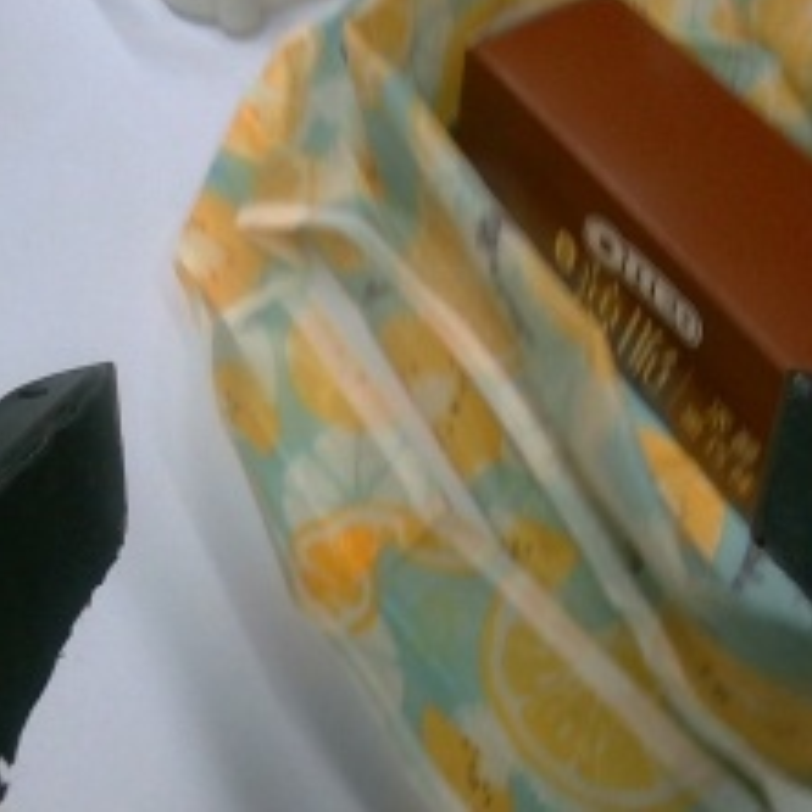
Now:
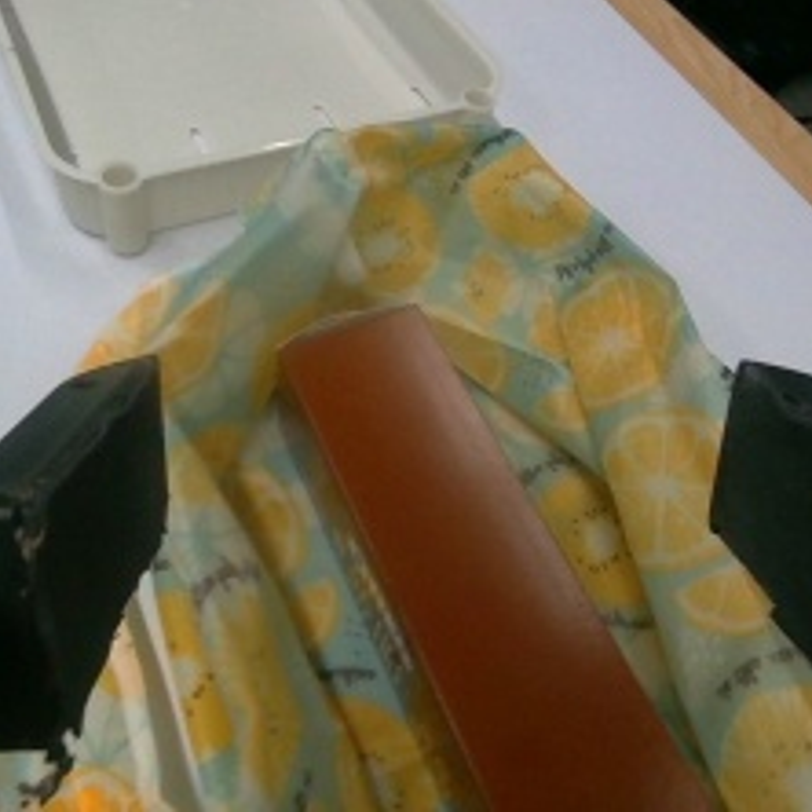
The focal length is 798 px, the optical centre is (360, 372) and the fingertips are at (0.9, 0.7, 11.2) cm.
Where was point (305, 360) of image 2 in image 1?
[504, 44]
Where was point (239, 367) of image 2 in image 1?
[431, 62]
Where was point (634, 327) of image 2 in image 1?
out of view
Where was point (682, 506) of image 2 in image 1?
out of view
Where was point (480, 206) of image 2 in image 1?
out of view
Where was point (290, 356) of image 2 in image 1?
[485, 46]
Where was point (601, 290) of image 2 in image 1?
out of view
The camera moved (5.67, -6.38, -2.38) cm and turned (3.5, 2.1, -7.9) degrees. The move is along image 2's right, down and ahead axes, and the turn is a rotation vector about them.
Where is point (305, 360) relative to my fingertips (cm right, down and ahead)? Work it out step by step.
In image 1: (504, 44)
Lens distortion: small
With the camera's turn undone = (504, 44) rotated by (-3.5, -2.1, 7.9) degrees = (510, 122)
Disparity in y = 122 − 360 = -238 px
Pixels from centre = 122 − 372 = -250 px
Depth = (focal length × move down − pixels from centre × move ahead) / disparity = (798 × (-6.38) − (-250) × (-2.38)) / (-238) = (-5091.24 − 595) / (-238) = -5686.24 / (-238) = 23.9 cm
Right of the camera = (x − centre x) × depth / focal length = (305 − 360) × 23.9 / 798 = -1.6 cm
Down from the camera = (y − centre y) × depth / focal length = (360 − 372) × 23.9 / 798 = -0.4 cm
Offset = (right, down, depth) − fingertips = (-1.6, -0.4, 23.9) − (0.9, 0.7, 11.2) = (-2.5, -1.1, 12.7) cm
Between the fingers? no
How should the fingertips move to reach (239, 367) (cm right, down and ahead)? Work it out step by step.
In image 1: (431, 62)
Lens distortion: small
With the camera's turn undone = (431, 62) rotated by (-3.5, -2.1, 7.9) degrees = (438, 128)
Disparity in y = 128 − 367 = -239 px
Pixels from centre = 128 − 372 = -244 px
Depth = (focal length × move down − pixels from centre × move ahead) / disparity = (798 × (-6.38) − (-244) × (-2.38)) / (-239) = (-5091.24 − 580.72) / (-239) = -5671.96 / (-239) = 23.7 cm
Right of the camera = (x − centre x) × depth / focal length = (239 − 360) × 23.7 / 798 = -3.6 cm
Down from the camera = (y − centre y) × depth / focal length = (367 − 372) × 23.7 / 798 = -0.1 cm
Offset = (right, down, depth) − fingertips = (-3.6, -0.1, 23.7) − (0.9, 0.7, 11.2) = (-4.5, -0.8, 12.5) cm
Between the fingers? no
